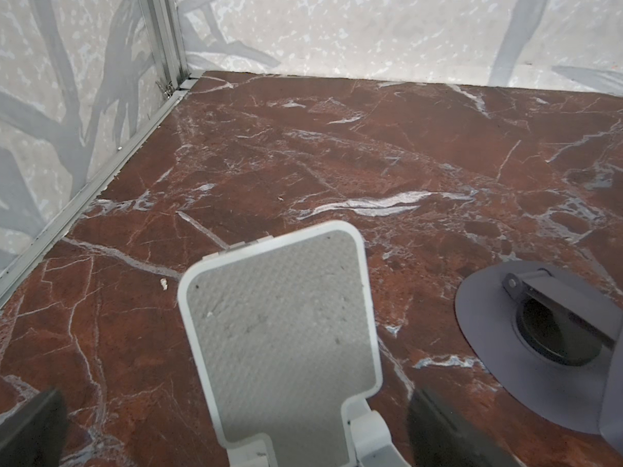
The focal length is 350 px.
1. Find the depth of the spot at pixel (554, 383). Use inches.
7.6
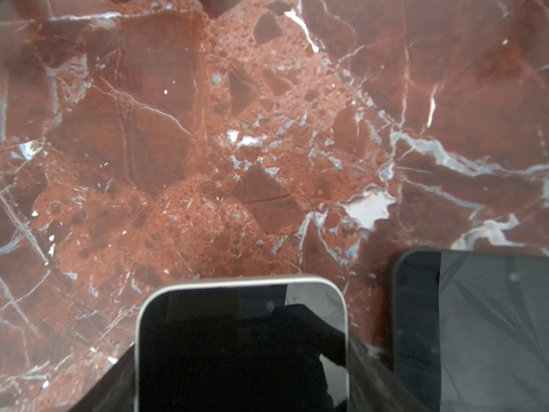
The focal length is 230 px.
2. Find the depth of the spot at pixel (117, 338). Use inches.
3.8
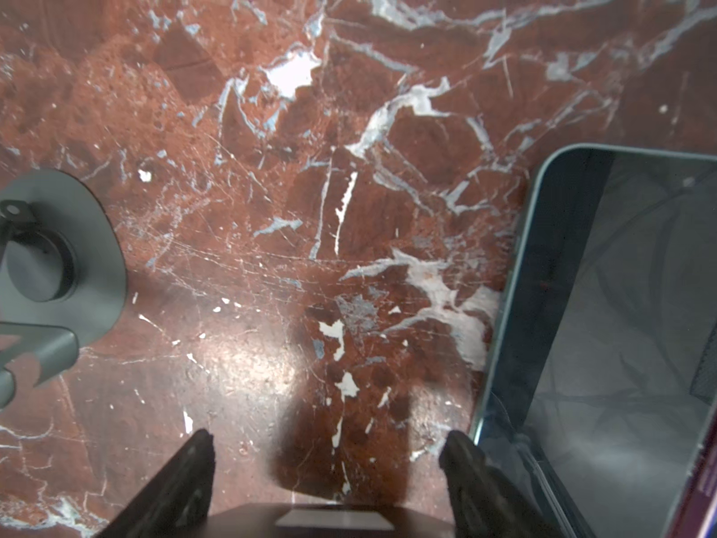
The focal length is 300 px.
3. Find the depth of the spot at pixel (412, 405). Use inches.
5.2
